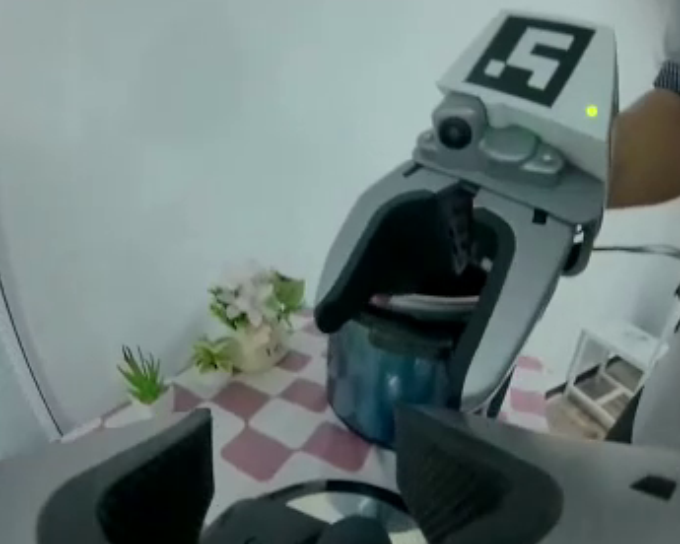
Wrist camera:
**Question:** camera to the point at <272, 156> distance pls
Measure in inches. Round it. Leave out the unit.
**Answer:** 26

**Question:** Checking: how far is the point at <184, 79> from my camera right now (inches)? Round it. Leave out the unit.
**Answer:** 21

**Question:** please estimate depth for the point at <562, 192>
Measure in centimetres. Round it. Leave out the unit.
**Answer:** 12

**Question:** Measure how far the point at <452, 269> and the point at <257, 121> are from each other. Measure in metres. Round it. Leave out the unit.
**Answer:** 0.61

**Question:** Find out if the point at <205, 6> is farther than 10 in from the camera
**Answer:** yes

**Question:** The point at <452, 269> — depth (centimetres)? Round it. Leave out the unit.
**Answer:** 21

